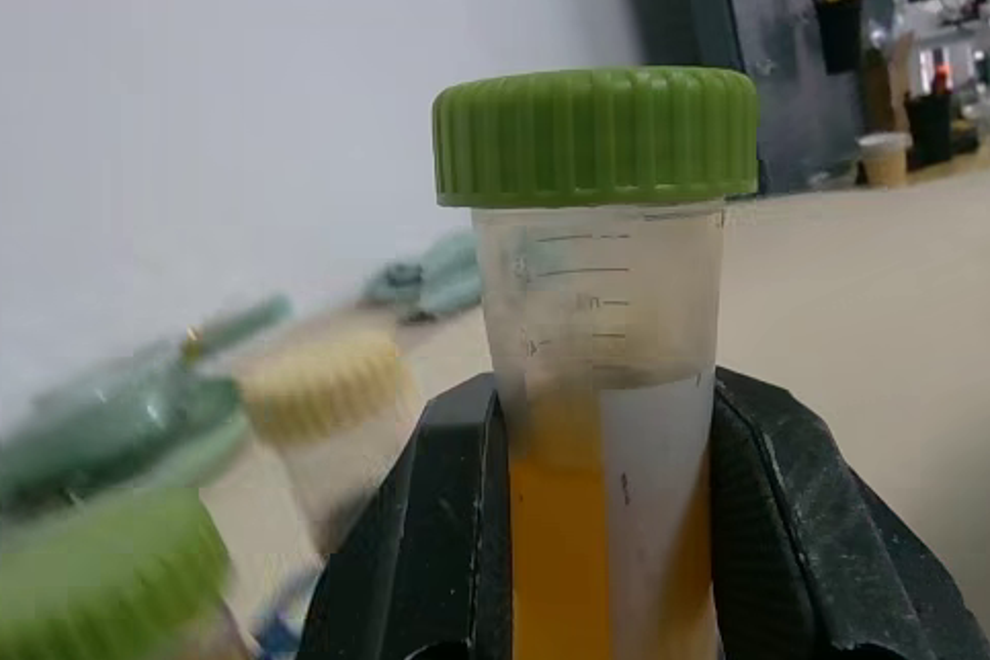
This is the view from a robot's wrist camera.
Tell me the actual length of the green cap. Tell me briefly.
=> close to 3.1 centimetres
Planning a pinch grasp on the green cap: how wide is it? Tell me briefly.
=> Somewhere near 1.2 centimetres.
